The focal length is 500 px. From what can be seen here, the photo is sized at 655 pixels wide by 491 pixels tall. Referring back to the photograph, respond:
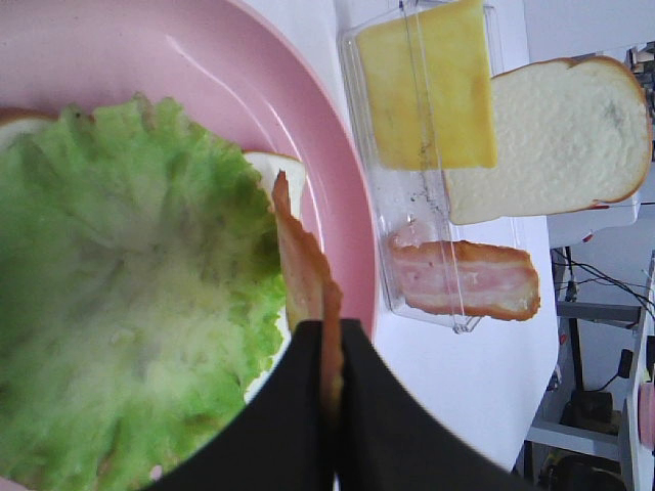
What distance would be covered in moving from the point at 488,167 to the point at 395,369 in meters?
0.15

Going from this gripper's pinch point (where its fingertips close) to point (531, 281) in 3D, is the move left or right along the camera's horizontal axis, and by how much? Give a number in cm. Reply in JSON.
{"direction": "right", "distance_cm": 10.3}

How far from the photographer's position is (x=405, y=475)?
61 millimetres

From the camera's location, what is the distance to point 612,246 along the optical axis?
2.90m

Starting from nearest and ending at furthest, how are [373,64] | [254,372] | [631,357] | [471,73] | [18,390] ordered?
[18,390] → [254,372] → [471,73] → [373,64] → [631,357]

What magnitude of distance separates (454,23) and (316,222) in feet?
0.38

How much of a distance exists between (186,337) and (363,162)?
170mm

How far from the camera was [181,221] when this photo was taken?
0.529 ft

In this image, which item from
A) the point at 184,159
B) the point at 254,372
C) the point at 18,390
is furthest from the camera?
the point at 254,372

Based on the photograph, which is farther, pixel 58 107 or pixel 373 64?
pixel 373 64

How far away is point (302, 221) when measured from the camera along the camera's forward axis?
0.784 ft

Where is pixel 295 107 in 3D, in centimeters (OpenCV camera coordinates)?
(-1.3, -5.0, 21.9)

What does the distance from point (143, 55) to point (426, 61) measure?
0.14 meters

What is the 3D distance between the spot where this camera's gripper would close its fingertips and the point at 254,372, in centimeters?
7.7

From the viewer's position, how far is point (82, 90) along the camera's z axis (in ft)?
0.53

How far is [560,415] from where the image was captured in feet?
10.48

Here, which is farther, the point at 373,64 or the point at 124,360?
the point at 373,64

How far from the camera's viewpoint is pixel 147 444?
154 mm

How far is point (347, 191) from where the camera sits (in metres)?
0.24

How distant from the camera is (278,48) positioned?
0.654 ft

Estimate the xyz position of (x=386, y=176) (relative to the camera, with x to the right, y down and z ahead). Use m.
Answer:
(0.036, -0.027, 0.296)

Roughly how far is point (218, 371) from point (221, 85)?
0.11 m

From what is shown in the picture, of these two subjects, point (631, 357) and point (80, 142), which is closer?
point (80, 142)

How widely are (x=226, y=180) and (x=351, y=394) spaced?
11.0cm

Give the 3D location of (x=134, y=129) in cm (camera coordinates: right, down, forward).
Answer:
(-5.7, -2.8, 15.1)

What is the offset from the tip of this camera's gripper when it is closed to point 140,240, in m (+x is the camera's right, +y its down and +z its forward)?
(-0.055, -0.026, 0.029)

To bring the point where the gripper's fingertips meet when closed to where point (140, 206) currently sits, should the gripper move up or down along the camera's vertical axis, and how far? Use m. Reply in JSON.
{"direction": "up", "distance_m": 0.037}
